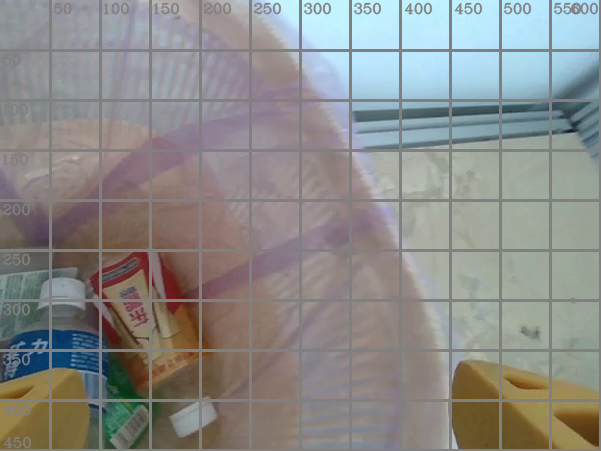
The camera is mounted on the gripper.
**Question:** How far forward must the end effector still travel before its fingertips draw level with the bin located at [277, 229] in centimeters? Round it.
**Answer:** 13

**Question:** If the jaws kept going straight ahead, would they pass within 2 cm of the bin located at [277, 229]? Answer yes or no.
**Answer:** no

